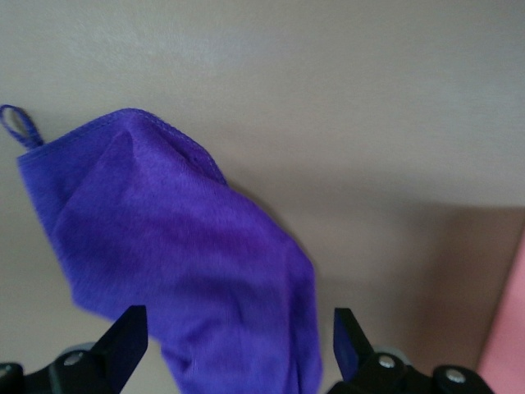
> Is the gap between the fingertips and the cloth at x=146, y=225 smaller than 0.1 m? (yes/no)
Yes
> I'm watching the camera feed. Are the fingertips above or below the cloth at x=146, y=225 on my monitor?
Below
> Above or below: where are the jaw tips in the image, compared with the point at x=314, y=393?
Above
